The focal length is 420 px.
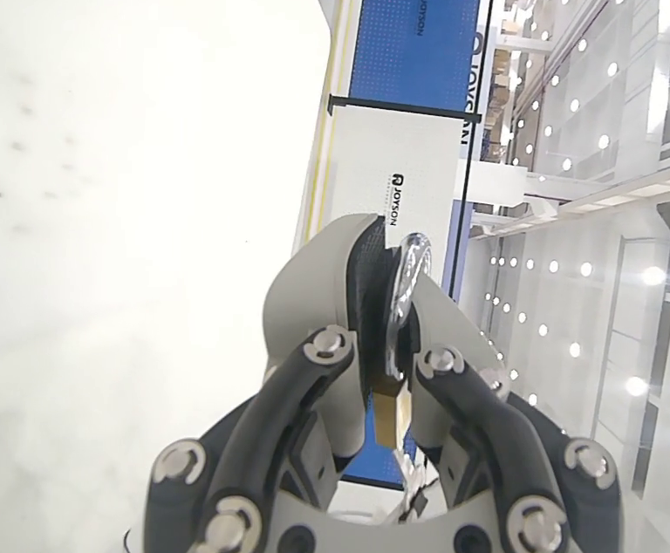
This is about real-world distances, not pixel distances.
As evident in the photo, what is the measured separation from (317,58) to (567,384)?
8.531 meters

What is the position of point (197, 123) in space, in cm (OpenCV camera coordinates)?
(-11.1, -12.4, 34.7)

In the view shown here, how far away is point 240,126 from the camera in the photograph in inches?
16.52

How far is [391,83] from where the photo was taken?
3.059m

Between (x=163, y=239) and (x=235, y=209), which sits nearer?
(x=163, y=239)

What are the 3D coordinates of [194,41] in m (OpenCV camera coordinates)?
(-0.106, -0.177, 0.318)

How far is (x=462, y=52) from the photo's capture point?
2.898m

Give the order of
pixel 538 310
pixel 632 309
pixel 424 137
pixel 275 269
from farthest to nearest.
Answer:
pixel 538 310 > pixel 632 309 > pixel 424 137 > pixel 275 269

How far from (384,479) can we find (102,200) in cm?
345.8

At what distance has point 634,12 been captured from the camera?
16.904 ft

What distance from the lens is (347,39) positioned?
313.0 centimetres

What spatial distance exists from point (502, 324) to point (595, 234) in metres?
2.885

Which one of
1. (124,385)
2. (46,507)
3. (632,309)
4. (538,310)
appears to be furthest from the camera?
(538,310)

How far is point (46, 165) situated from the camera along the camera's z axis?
0.226 m

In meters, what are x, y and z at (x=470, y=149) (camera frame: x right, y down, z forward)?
(0.992, -0.935, 2.930)

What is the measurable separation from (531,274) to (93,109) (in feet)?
30.400

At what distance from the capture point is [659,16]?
467.3cm

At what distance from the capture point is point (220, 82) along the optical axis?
1.200ft

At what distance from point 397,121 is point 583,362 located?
6.354 metres

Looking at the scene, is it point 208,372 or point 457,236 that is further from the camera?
point 457,236

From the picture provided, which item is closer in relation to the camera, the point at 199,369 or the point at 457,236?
the point at 199,369

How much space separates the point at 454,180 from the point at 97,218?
2.974 metres

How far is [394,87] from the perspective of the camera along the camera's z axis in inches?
120.24
